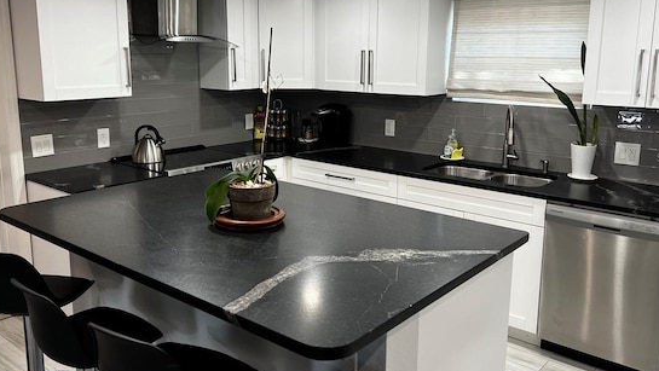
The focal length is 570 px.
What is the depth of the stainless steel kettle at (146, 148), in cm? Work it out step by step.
Opposite edges: (148, 124), (148, 170)
Physical size ≈ 31.1 cm
Size in pixels = 170 - 124 = 46 px
Distance = focal length * physical size / size in pixels = 570 * 31.1 / 46 = 385.4 cm
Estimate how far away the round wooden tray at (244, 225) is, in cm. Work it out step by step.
Opposite edges: (214, 220), (285, 219)
Physical size ≈ 25.0 cm
Size in pixels = sqrt((285 - 214)^2 + (220 - 219)^2) = 71 px
Distance = focal length * physical size / size in pixels = 570 * 25.0 / 71 = 200.7 cm
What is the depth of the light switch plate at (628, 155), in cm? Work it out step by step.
Opposite edges: (613, 154), (640, 154)
Physical size ≈ 16.0 cm
Size in pixels = 640 - 613 = 27 px
Distance = focal length * physical size / size in pixels = 570 * 16.0 / 27 = 337.8 cm
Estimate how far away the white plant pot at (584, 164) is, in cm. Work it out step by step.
Opposite edges: (588, 143), (588, 180)
Physical size ≈ 22.5 cm
Size in pixels = 180 - 143 = 37 px
Distance = focal length * physical size / size in pixels = 570 * 22.5 / 37 = 346.6 cm
